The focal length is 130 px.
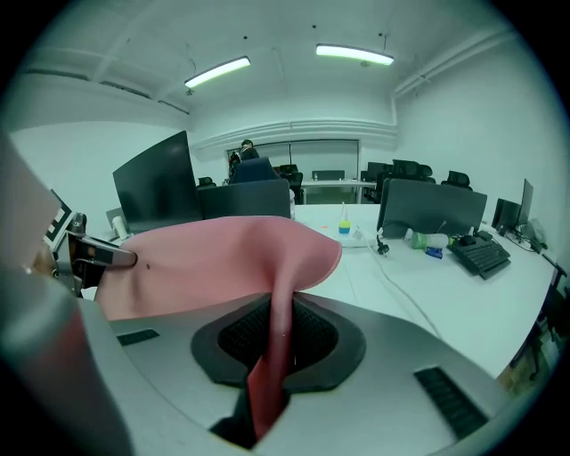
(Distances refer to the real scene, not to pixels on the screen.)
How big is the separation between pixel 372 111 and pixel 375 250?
3526 mm

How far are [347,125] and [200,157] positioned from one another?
12.666ft

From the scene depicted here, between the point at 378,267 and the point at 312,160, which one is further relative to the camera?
the point at 312,160

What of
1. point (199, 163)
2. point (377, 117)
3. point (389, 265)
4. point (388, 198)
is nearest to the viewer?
point (389, 265)

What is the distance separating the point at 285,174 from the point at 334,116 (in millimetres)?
1822

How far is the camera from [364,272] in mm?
358

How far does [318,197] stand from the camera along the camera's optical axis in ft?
10.946

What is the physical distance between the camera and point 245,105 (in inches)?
98.73

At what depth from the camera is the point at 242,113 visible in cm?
260.0

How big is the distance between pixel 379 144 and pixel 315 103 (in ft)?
5.960

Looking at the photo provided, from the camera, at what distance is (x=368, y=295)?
0.928 ft

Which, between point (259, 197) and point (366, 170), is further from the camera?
point (366, 170)

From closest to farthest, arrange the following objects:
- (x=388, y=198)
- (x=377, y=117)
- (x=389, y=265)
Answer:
(x=389, y=265)
(x=388, y=198)
(x=377, y=117)

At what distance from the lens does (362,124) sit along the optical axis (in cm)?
219.8

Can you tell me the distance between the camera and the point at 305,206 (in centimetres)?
107.3

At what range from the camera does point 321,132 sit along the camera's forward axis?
2662 millimetres

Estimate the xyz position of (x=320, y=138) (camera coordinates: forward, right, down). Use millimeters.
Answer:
(2920, 890, -2133)

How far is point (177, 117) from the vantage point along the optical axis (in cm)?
233.1

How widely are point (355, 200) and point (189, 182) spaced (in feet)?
11.717

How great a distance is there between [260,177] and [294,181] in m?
1.373

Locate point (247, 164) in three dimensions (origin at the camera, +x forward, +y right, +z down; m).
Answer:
(1.097, -0.322, -0.533)

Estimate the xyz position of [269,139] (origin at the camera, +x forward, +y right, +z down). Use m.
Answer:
(2.959, -0.356, -2.100)

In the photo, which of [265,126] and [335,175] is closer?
[265,126]
